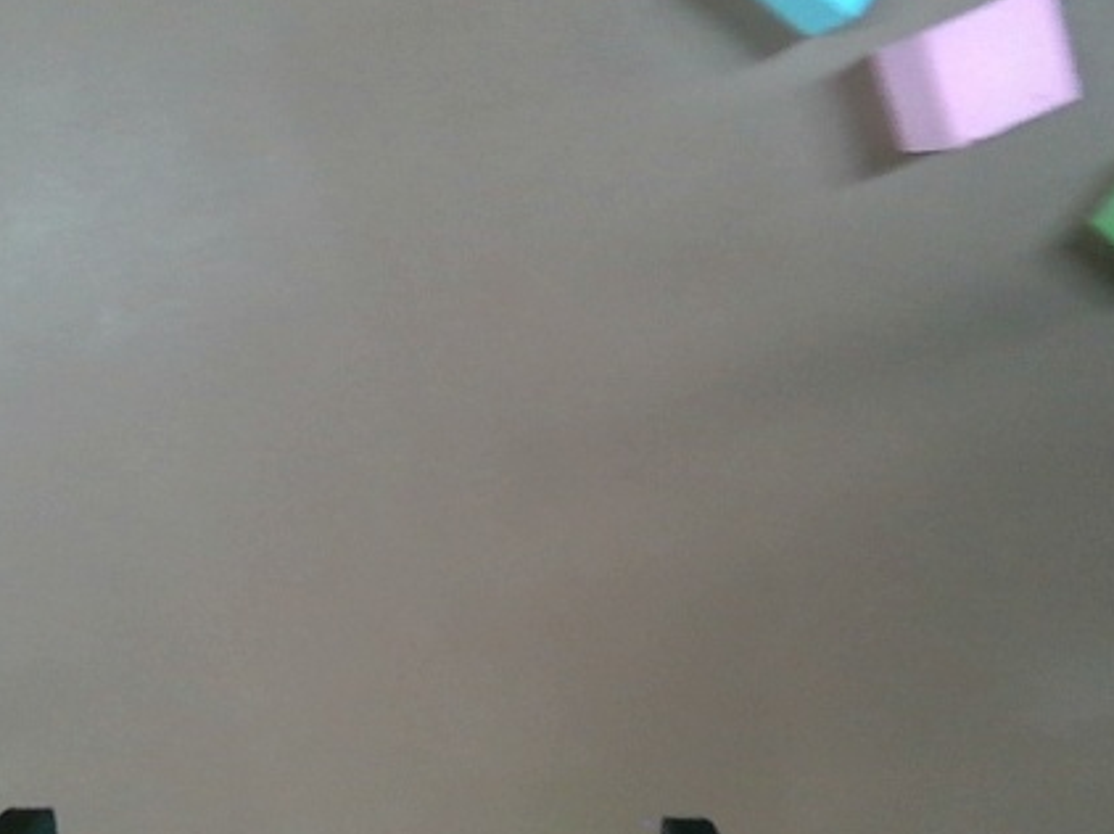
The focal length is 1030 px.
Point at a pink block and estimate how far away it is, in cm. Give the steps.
Pixel: (988, 69)
Edges: (956, 16), (1005, 130)
Apparent size = sqrt((1005 - 956)^2 + (130 - 16)^2) = 124 px
Real size ≈ 6.2 cm
Depth = focal length * real size / apparent size = 1030 * 6.2 / 124 = 51.5 cm
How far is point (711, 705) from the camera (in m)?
0.664
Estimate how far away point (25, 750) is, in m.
0.671
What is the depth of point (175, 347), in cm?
60.3
